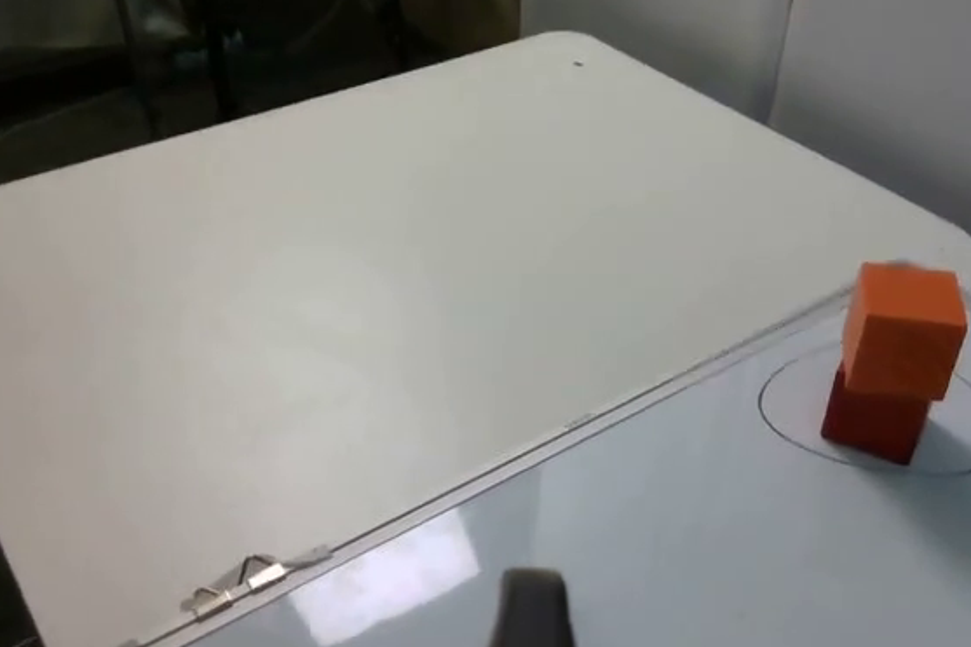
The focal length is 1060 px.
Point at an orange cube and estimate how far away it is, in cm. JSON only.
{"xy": [905, 325], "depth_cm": 54.2}
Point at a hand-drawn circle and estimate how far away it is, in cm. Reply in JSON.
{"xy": [959, 442], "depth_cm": 61.8}
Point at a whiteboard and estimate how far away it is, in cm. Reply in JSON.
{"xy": [781, 590], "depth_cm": 53.6}
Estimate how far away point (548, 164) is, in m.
0.89
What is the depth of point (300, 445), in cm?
62.8
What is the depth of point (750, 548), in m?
0.56
